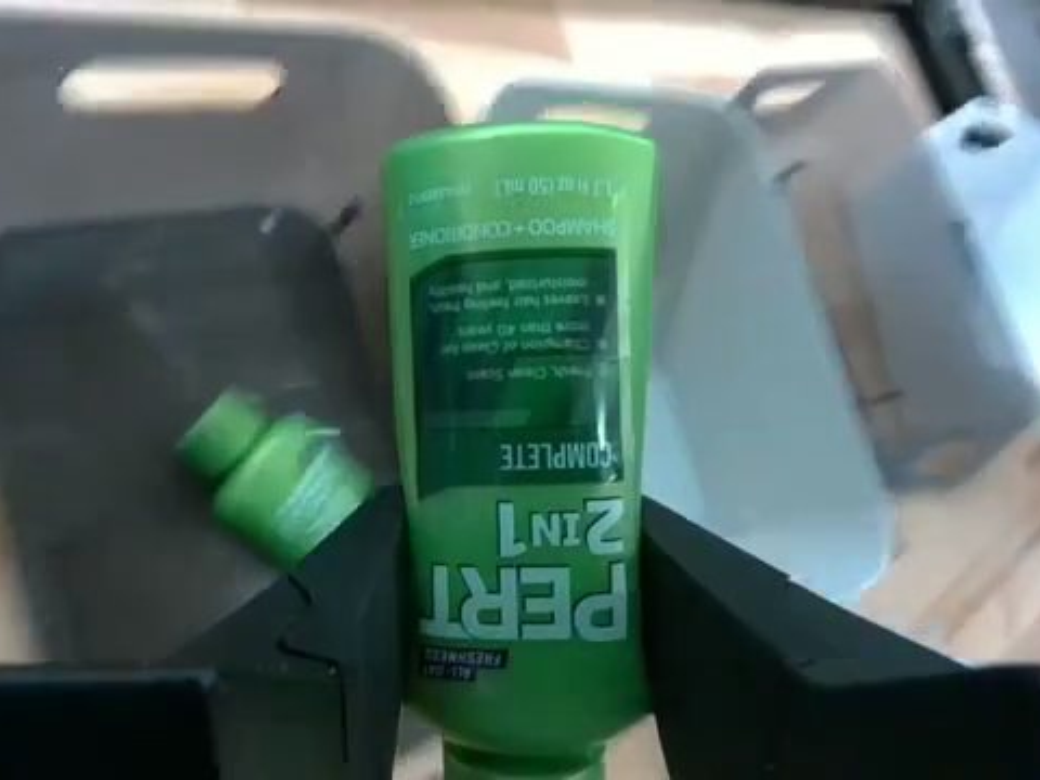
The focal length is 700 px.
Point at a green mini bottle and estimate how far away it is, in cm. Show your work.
Location: (514, 371)
Opposite edges: (399, 450), (642, 450)
Apparent span = 642 - 399 = 243 px
Physical span ≈ 3.1 cm
Distance from the camera = focal length × physical span / apparent span = 700 × 3.1 / 243 = 8.9 cm
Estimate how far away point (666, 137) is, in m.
0.28
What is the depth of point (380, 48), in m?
0.20
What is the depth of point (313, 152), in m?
0.24
